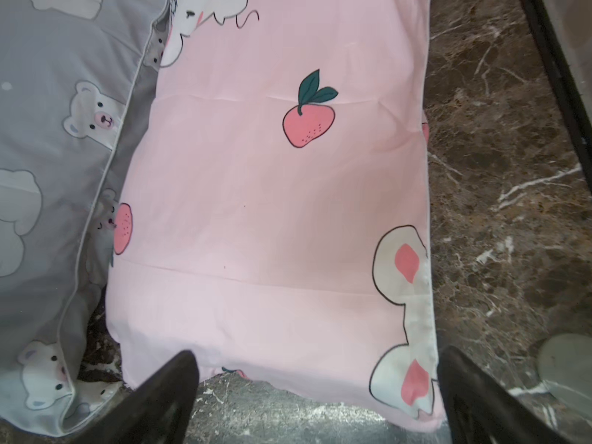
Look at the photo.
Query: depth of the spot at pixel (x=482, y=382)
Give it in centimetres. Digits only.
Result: 7
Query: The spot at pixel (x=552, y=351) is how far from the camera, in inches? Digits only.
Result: 9
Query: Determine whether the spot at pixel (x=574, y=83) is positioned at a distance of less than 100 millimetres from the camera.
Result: no
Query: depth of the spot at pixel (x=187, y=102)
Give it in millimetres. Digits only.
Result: 271
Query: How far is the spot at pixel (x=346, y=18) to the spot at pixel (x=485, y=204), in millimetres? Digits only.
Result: 245
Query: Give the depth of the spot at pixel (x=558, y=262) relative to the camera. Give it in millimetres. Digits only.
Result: 245
